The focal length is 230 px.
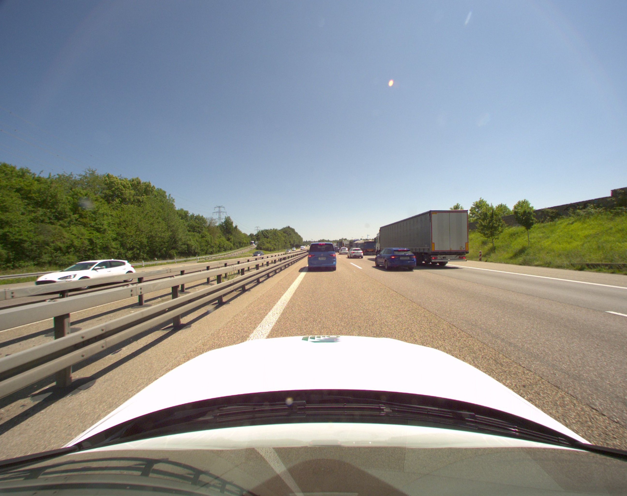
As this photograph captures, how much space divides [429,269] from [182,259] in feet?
205

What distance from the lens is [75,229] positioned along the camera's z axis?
31.9 meters

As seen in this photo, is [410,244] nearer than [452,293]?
No

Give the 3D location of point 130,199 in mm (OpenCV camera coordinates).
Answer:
(-39697, -9816, 49683)

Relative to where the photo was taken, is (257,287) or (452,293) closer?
(452,293)

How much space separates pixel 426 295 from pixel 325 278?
17.8 ft

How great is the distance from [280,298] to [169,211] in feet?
184

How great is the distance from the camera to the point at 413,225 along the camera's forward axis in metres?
19.1

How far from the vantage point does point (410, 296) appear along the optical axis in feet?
23.5

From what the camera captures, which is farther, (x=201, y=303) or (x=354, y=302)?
(x=354, y=302)

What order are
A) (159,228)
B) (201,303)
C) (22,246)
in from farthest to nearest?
(159,228)
(22,246)
(201,303)

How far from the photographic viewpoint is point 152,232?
46868 mm

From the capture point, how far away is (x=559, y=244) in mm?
20100

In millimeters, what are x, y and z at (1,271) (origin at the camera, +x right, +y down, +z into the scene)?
(-30738, 2408, 22813)

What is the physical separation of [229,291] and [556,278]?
45.7ft

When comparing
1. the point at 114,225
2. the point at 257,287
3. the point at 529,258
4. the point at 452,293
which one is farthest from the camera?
the point at 114,225

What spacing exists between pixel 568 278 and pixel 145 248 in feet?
182

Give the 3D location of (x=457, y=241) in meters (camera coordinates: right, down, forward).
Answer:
(9.34, -0.33, 15.74)

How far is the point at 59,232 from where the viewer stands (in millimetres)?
28886

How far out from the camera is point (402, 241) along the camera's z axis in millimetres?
21579

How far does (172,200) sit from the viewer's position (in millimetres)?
61747

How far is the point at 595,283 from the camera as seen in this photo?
9085 mm

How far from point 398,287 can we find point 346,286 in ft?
6.44
